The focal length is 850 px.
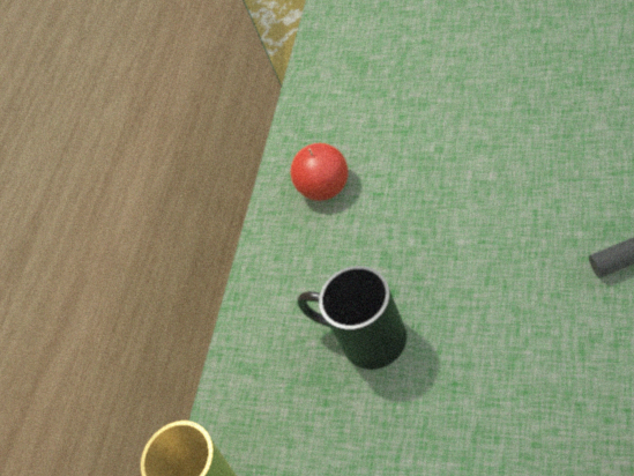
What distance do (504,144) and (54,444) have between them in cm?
61.8

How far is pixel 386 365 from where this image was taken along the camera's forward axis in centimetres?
85.9

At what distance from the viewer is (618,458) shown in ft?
2.454

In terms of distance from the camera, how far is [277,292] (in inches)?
37.30

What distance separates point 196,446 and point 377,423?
0.174m

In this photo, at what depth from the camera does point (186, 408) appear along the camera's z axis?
4.195ft

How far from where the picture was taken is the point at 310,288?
3.081 feet

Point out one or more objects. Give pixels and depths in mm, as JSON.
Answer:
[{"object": "cup", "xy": [185, 463], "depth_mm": 809}]

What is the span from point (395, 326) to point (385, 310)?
0.133ft

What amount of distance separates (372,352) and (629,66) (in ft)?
1.534

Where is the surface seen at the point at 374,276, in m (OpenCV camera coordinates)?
(0.056, 0.038, 0.828)

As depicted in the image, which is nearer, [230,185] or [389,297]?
[389,297]

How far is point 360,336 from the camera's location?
2.641ft

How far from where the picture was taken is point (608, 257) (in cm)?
83.2

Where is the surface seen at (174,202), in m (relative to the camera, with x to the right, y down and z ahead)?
(-0.206, -0.051, 1.241)

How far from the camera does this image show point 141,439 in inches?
45.58
